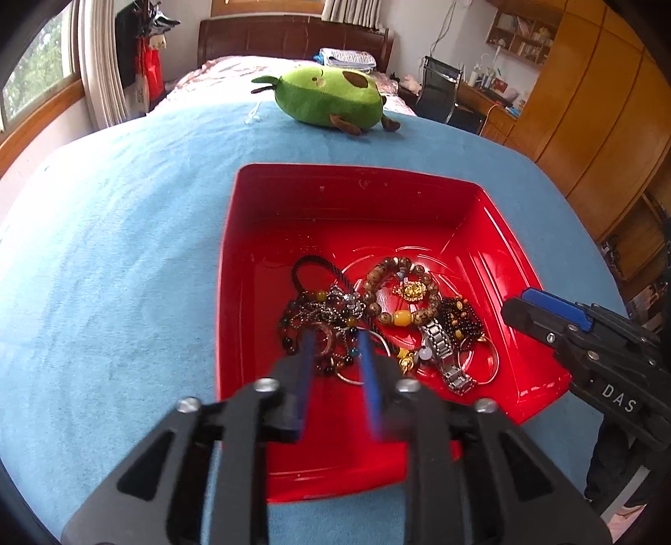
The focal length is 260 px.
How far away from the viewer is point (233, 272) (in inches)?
6.71

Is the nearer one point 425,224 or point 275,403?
point 275,403

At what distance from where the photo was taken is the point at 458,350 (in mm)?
204

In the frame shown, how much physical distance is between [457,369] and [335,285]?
5.11 inches

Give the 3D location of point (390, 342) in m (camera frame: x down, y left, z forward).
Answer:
(0.053, -0.043, 0.201)

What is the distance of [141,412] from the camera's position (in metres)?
0.13

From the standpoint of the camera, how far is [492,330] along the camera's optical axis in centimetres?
22.8

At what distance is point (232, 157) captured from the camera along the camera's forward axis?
0.990 ft

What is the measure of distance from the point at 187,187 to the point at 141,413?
0.813ft

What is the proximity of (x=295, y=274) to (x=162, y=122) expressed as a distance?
0.46 m

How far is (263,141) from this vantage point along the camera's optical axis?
33.3 cm

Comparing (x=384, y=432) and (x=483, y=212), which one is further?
(x=483, y=212)

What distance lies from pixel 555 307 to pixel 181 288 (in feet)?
0.95

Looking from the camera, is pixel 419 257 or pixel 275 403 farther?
pixel 419 257

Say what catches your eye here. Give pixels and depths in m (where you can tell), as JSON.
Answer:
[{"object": "avocado plush", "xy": [327, 99], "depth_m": 0.330}, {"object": "brown bead bracelet", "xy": [399, 294]}, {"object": "red tray", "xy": [357, 185], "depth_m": 0.232}, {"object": "blue cloth", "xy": [126, 252], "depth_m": 0.201}]

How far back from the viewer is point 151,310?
0.18 metres

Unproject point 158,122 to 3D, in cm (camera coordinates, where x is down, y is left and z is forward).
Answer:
(-31.1, 36.1, 36.0)

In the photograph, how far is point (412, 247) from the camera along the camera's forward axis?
0.27 meters
